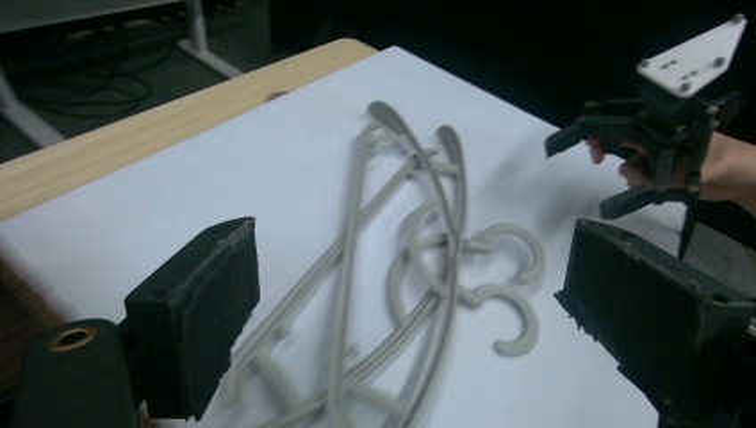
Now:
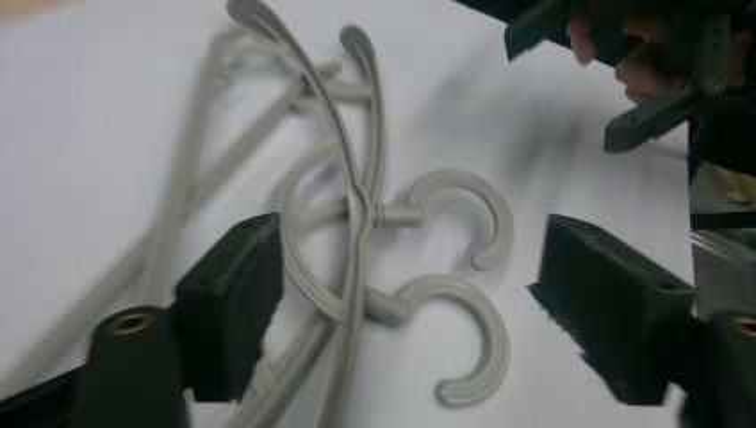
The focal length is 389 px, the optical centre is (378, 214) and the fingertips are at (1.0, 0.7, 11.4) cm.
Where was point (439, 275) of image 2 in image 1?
[498, 284]
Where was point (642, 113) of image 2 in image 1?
[621, 197]
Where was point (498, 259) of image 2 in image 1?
[535, 278]
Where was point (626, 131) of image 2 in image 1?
[611, 207]
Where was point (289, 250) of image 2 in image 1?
[415, 257]
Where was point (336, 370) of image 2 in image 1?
[441, 323]
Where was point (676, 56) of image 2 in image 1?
[652, 165]
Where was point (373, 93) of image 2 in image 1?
[458, 169]
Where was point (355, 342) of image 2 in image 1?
[451, 311]
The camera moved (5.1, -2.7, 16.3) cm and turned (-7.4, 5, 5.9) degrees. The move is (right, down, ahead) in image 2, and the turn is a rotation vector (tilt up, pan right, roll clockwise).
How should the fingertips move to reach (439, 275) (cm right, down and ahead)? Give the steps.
Match in image 1: (498, 284)
Lens distortion: small
With the camera's turn undone = (498, 284) rotated by (7.4, -5, -5.9) degrees = (464, 222)
Parallax in y = 222 - 275 = -53 px
Pixels from centre = 222 - 214 = 8 px
Depth = (focal length · move down - pixels from centre · move ahead) / parallax = (389 · (-2.7) - 8 · 16.3) / (-53) = (-1050.3 - 130.4) / (-53) = -1180.7 / (-53) = 22.3 cm
Right of the camera = (x - centre x) · depth / focal length = (439 - 378) · 22.3 / 389 = 3.5 cm
Down from the camera = (y - centre y) · depth / focal length = (275 - 214) · 22.3 / 389 = 3.5 cm
From the fingertips = (right, down, depth) - fingertips = (3.5, 3.5, 22.3) - (1.0, 0.7, 11.4) = (2.5, 2.8, 10.9) cm
Between the fingers? no
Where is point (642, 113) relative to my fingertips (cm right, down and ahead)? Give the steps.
Match in image 1: (621, 197)
Lens distortion: small
With the camera's turn undone = (621, 197) rotated by (7.4, -5, -5.9) degrees = (575, 126)
Parallax in x = 575 - 642 = -67 px
Pixels from centre = 575 - 378 = 197 px
Depth = (focal length · move right - pixels from centre · move ahead) / parallax = (389 · 5.1 - 197 · 16.3) / (-67) = (1983.9 - 3211.1) / (-67) = -1227.2 / (-67) = 18.3 cm
Right of the camera ≈ 12.6 cm
Down from the camera ≈ -4.8 cm
From the fingertips = (right, down, depth) - fingertips = (12.6, -4.8, 18.3) - (1.0, 0.7, 11.4) = (11.6, -5.5, 6.9) cm
Between the fingers? no
